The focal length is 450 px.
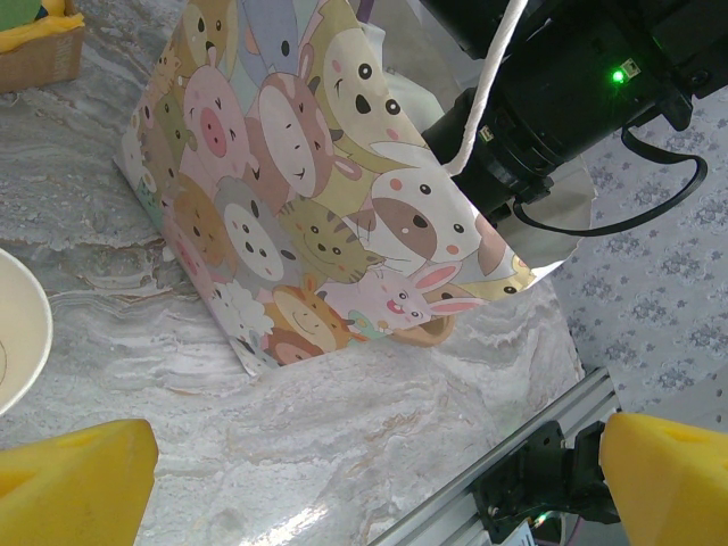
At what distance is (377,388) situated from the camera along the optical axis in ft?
1.49

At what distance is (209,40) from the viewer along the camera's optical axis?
0.707 ft

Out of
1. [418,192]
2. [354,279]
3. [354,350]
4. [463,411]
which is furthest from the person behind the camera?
[463,411]

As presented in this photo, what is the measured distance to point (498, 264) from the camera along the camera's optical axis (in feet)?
0.59

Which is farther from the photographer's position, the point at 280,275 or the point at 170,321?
the point at 170,321

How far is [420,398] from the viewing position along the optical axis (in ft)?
1.59

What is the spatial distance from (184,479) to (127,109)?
30.1cm

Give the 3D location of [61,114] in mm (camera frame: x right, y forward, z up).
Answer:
(-237, 340, 123)

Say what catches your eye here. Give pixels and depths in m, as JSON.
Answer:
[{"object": "bag", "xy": [307, 206], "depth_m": 0.213}]

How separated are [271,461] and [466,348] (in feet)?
0.94

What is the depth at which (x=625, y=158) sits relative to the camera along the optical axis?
70.2 centimetres

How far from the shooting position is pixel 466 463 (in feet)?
1.65

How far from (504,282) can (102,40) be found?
39.9 centimetres

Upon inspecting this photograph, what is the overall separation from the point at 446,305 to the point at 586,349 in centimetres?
69.5

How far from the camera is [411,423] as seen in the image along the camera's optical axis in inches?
18.41

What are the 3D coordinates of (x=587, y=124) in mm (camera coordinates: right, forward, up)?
(93, 190, 64)

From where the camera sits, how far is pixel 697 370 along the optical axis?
67.5cm
